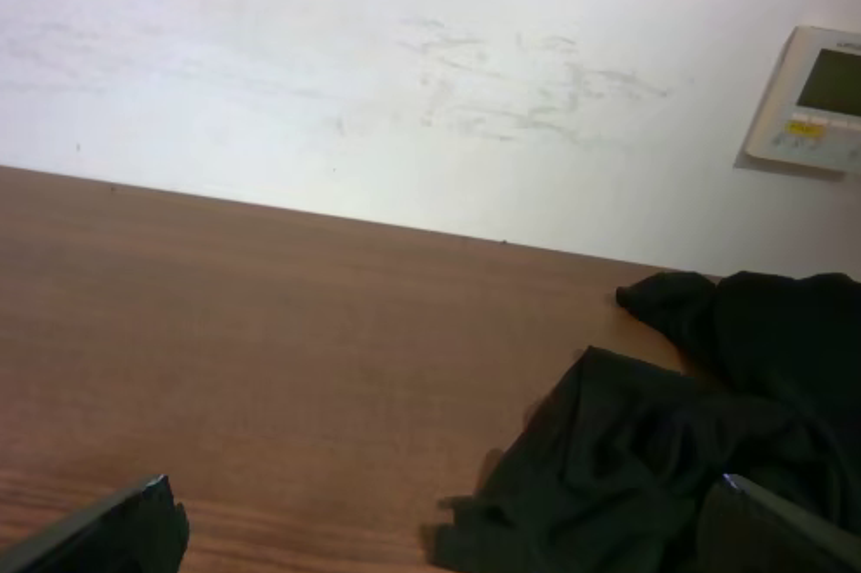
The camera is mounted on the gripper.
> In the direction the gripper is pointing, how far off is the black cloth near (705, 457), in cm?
17.7cm
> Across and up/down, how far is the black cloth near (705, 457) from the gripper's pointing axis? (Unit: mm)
148mm right; 140mm down
